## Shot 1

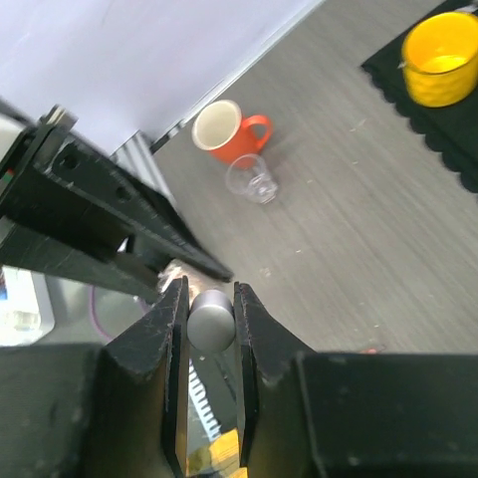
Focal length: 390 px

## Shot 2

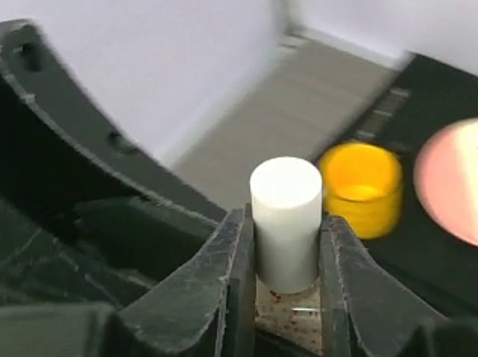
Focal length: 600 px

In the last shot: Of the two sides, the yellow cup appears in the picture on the right.
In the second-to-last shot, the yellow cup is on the right.
